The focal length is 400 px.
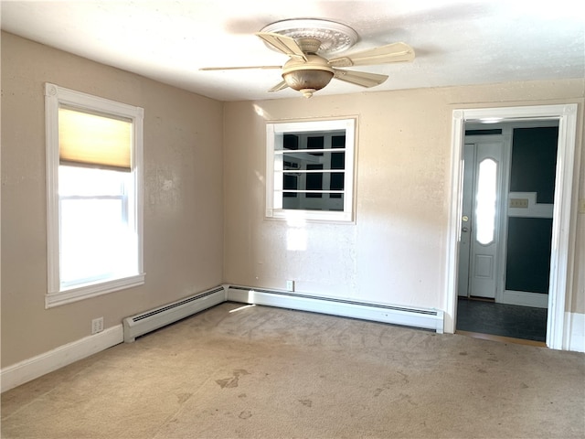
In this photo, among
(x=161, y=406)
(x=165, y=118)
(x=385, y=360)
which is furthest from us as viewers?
(x=165, y=118)

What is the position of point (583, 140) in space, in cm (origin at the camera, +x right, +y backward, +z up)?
(252, -349, 68)

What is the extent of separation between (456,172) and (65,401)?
368cm

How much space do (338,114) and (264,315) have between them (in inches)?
91.7

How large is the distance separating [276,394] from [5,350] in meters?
1.85

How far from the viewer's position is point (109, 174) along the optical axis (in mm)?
3479

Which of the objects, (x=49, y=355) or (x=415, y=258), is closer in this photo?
(x=49, y=355)

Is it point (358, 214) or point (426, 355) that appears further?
point (358, 214)

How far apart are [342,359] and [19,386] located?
2338 millimetres

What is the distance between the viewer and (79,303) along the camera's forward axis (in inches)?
127

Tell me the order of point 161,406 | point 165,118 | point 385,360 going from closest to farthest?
point 161,406, point 385,360, point 165,118

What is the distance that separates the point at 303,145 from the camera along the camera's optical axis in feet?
15.2

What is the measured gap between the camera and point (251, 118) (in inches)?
189

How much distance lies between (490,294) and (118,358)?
4621 mm

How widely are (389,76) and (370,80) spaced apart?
92 cm

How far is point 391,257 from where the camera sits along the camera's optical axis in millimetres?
4238

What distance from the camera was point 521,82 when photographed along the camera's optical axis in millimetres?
3646

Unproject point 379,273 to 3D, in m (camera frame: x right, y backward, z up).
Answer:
(0.93, -4.30, -0.58)

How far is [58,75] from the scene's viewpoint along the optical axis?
2990 millimetres

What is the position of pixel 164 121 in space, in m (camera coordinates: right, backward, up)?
(-1.27, -4.01, 0.97)

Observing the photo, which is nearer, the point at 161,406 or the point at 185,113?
the point at 161,406

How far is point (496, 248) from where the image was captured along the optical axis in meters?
5.36

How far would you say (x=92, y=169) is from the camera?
329cm
